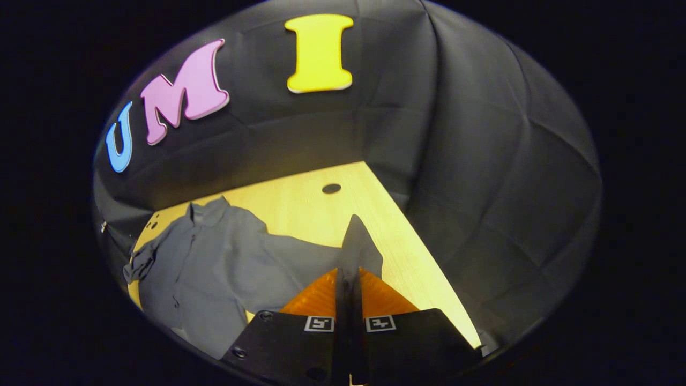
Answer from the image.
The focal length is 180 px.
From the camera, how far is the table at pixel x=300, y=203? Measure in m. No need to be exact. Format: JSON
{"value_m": 0.42}
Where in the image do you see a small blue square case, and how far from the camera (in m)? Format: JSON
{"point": null, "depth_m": null}
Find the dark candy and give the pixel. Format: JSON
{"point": null}
